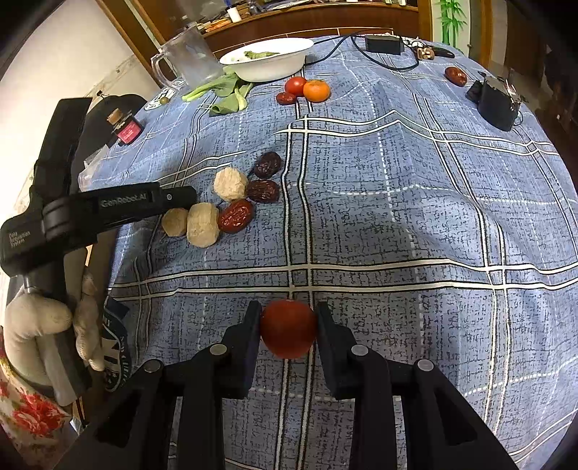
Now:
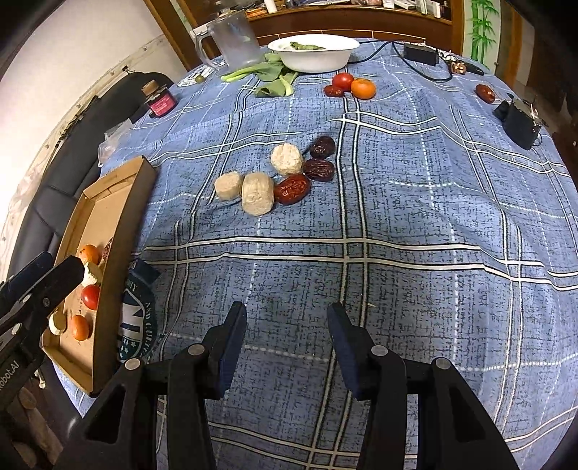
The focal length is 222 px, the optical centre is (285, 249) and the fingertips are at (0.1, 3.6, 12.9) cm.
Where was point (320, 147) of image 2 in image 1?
[263, 165]
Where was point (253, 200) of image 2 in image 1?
[196, 234]
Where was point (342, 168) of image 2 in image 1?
[287, 185]
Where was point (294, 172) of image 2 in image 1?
[238, 198]
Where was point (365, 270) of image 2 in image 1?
[311, 300]
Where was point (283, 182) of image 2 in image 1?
[225, 210]
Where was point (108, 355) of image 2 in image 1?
[97, 385]
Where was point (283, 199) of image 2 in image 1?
[226, 228]
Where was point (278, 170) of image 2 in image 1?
[222, 197]
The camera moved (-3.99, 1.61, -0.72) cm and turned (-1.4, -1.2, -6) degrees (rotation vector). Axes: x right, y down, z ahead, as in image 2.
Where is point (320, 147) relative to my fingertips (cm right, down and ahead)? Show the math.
In image 1: (263, 165)
Lens distortion: too large to triangulate
Depth ≈ 19.0 cm
Right of the camera ≈ 3.3 cm
Down from the camera ≈ -9.5 cm
Offset = (right, down, depth) - fingertips = (3.3, -9.5, 19.0) - (0.1, 3.6, 12.9) = (3.2, -13.1, 6.1) cm
Between the fingers? no
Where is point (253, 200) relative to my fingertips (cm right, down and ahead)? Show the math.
In image 1: (196, 234)
Lens distortion: too large to triangulate
Depth ≈ 17.8 cm
Right of the camera = (x - centre x) * depth / focal length = (253 - 285) * 17.8 / 222 = -2.6 cm
Down from the camera = (y - centre y) * depth / focal length = (200 - 249) * 17.8 / 222 = -3.9 cm
Offset = (right, down, depth) - fingertips = (-2.6, -3.9, 17.8) - (0.1, 3.6, 12.9) = (-2.7, -7.5, 4.9) cm
Between the fingers? no
